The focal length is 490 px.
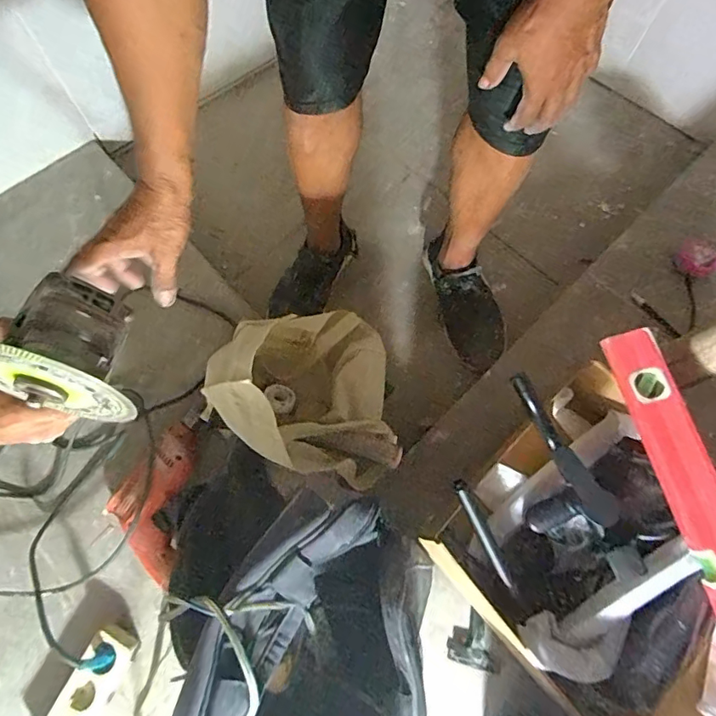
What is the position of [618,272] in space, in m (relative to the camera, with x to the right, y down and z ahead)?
(0.485, -0.166, 0.941)

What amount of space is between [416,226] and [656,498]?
2.150 ft

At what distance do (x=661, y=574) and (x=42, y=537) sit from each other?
872 millimetres

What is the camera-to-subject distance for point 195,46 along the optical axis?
1.236ft

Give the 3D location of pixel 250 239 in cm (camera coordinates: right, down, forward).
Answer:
(-24.5, -27.1, 107.5)

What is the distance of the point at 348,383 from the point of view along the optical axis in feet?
2.634

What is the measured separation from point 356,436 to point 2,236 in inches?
33.18

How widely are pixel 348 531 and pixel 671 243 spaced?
2.757 ft

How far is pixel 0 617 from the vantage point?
29.35 inches

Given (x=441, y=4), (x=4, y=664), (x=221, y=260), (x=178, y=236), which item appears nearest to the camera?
(x=178, y=236)

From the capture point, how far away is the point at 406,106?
121.0 cm

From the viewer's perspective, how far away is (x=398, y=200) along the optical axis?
1107mm

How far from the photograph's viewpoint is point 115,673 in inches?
28.16

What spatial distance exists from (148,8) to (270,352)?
0.547 meters

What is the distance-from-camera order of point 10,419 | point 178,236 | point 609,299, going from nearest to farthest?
point 10,419 → point 178,236 → point 609,299

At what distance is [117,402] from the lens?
0.914 ft

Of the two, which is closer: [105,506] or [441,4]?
[105,506]

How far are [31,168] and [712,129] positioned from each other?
1.501 metres

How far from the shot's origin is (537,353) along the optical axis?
87.8cm

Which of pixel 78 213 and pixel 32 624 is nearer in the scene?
pixel 32 624

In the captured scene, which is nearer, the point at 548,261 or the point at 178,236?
the point at 178,236

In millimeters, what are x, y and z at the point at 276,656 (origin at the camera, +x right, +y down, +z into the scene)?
(-92, 325, 577)

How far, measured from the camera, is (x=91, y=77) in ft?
2.891
